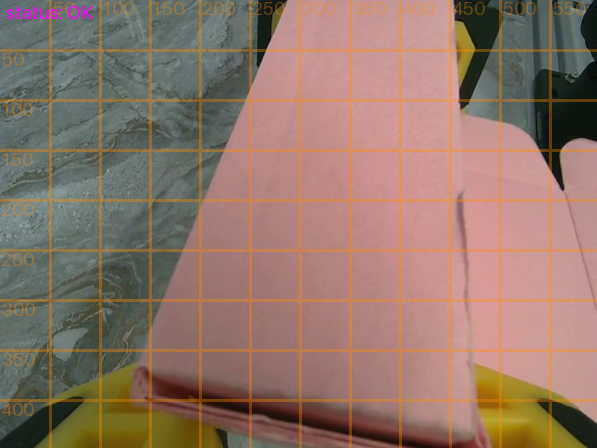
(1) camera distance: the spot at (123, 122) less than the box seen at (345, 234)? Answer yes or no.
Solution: no
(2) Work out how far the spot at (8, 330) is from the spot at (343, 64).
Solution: roughly 26.9 cm
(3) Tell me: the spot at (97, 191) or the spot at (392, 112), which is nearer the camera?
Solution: the spot at (392, 112)
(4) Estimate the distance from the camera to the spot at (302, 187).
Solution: roughly 7.0 cm
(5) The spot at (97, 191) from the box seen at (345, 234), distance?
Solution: roughly 29.3 cm
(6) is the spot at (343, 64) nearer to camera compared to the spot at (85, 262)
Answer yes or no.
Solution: yes
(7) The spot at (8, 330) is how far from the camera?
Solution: roughly 23.3 cm
